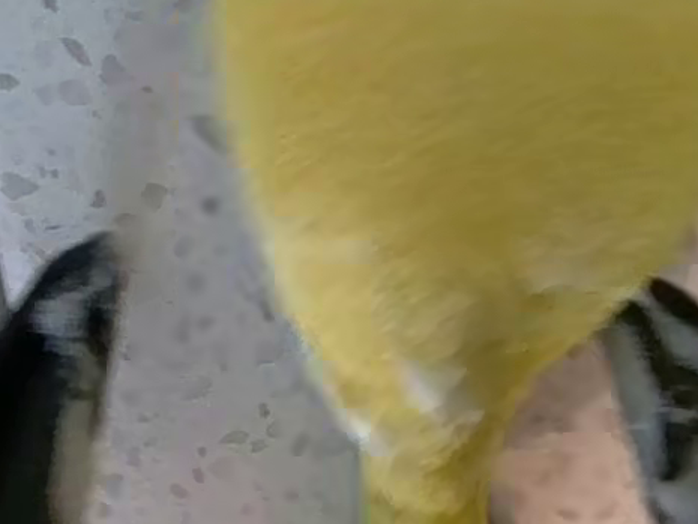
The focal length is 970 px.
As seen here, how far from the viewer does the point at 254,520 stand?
0.140 m

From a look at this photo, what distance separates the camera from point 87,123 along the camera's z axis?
0.125 m

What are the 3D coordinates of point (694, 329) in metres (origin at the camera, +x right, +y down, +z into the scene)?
(0.038, 0.008, 0.111)

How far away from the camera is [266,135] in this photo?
4.05 inches

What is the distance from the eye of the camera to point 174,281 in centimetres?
13.1

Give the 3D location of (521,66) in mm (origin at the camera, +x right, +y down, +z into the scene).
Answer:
(17, -19, 101)

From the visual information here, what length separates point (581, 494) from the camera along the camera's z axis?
145 mm

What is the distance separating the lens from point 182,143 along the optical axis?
0.127 m

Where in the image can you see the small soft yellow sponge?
(469, 233)

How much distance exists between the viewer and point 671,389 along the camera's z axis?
4.11 inches

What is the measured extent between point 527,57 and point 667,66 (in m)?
0.016

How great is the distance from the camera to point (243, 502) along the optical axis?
0.456 ft
